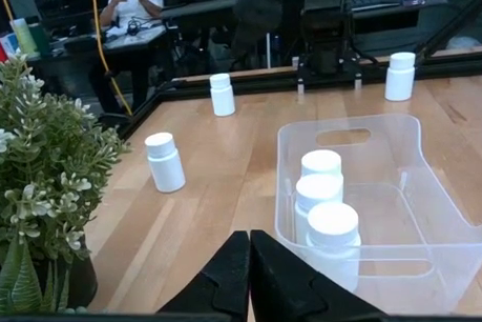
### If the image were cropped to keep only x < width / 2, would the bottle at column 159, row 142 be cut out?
No.

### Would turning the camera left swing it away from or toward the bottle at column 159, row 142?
Toward.

